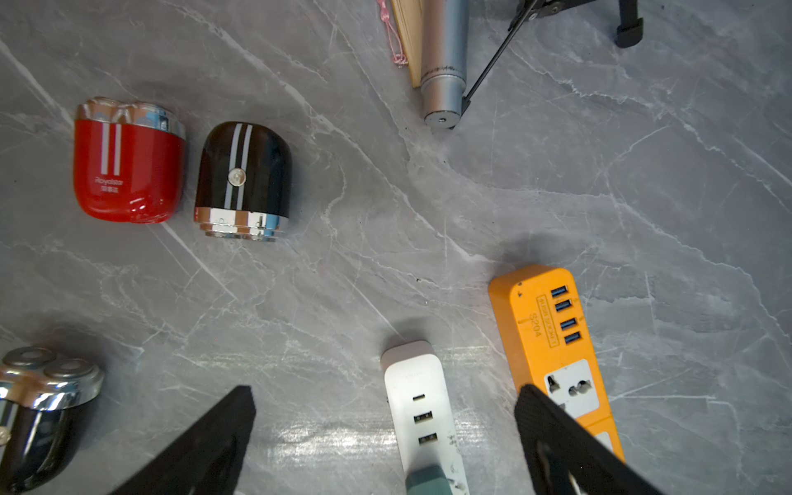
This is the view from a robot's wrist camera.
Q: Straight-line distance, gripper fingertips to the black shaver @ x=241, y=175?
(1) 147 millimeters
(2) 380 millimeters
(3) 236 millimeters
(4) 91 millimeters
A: (1)
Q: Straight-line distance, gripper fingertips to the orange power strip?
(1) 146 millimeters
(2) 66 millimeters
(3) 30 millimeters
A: (1)
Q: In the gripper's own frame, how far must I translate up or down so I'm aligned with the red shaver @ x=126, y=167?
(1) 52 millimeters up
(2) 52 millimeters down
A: (1)
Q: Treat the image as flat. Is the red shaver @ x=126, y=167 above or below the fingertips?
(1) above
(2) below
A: (1)
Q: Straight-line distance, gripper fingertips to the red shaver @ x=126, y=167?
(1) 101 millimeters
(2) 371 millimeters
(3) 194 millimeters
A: (3)
